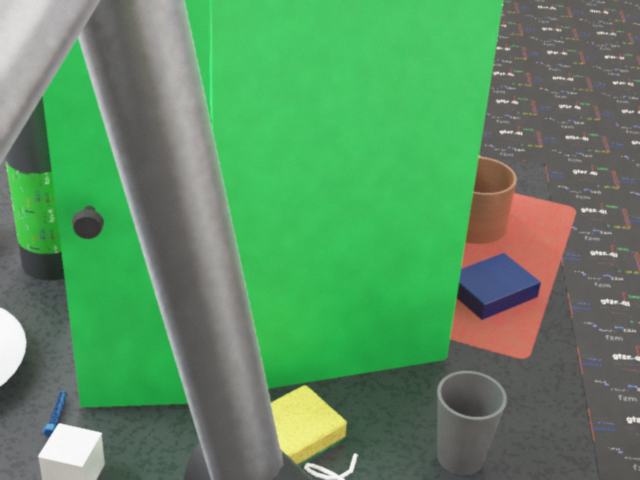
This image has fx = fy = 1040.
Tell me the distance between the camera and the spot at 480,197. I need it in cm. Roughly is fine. About 130 centimeters
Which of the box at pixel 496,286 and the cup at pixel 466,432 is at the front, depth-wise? The cup
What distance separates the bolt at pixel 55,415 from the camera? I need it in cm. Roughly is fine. About 105 centimeters
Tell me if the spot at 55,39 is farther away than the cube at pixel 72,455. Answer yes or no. No
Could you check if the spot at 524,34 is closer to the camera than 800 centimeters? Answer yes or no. Yes
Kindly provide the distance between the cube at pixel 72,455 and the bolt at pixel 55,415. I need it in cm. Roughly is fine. About 10 centimeters
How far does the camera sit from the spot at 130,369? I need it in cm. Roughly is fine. About 105 centimeters
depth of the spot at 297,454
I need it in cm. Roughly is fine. About 101 centimeters
